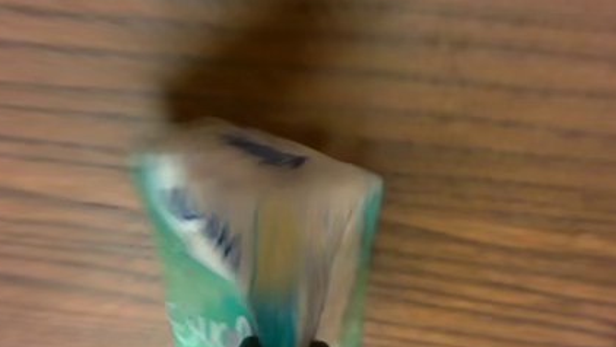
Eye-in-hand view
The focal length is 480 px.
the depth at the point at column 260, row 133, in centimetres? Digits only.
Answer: 11.5
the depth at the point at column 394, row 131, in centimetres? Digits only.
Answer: 11.7
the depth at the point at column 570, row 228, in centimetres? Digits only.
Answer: 13.4
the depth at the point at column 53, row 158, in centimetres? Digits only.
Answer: 11.7
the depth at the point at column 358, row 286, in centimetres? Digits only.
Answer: 13.8
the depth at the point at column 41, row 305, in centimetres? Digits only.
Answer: 14.0
